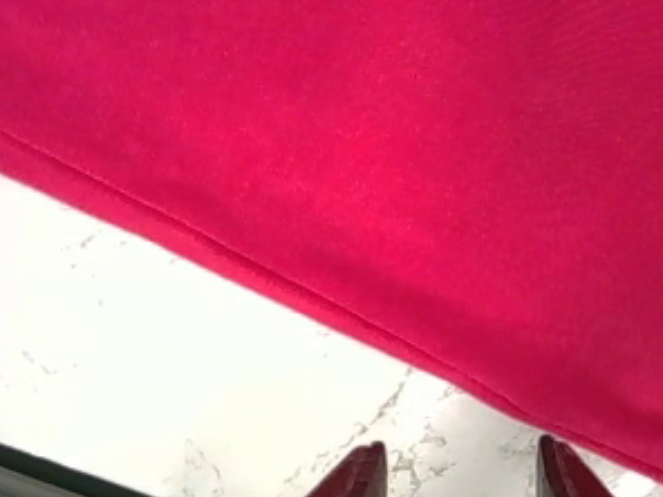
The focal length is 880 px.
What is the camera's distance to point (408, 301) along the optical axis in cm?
21.8

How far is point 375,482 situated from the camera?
12.5 cm

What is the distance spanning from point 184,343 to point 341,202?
66 millimetres

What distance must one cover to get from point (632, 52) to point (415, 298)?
0.078m

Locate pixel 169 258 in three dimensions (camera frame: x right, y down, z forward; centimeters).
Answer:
(-3.9, 0.3, 22.6)

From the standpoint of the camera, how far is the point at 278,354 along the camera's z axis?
23.9cm

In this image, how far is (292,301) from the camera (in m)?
0.224

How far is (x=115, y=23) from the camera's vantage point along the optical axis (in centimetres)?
19.0

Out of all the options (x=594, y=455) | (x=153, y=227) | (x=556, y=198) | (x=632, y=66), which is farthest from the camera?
(x=594, y=455)

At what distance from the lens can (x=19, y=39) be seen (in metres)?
0.195

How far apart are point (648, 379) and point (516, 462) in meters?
0.050

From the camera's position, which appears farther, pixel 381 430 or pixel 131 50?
pixel 381 430

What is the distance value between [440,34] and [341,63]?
21 millimetres

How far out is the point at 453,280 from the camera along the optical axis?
0.212 meters

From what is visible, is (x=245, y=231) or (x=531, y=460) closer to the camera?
(x=245, y=231)

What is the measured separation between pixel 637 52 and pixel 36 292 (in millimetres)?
159

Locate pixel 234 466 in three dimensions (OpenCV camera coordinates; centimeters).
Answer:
(-2.9, 6.6, 26.8)

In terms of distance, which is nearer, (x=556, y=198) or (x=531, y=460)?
(x=556, y=198)

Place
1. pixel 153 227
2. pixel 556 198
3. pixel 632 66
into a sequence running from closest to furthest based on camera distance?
pixel 632 66 → pixel 556 198 → pixel 153 227

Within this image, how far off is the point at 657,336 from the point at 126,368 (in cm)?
14.3

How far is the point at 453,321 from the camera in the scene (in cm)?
22.0

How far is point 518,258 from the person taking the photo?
0.206 meters

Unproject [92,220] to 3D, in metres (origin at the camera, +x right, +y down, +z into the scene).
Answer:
(-0.056, -0.006, 0.223)
